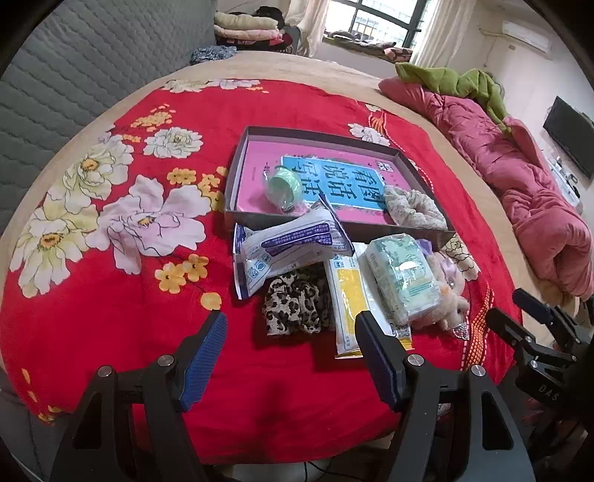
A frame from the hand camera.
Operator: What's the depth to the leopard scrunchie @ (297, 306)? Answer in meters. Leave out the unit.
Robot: 0.173
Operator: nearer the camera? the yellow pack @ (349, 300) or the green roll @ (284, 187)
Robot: yellow pack
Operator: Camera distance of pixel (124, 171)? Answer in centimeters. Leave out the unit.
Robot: 25.2
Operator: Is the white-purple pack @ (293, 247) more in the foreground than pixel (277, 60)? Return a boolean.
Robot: True
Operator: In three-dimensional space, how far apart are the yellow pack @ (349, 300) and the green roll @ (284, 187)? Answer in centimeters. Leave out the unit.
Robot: 14.1
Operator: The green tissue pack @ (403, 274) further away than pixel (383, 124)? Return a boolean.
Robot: False
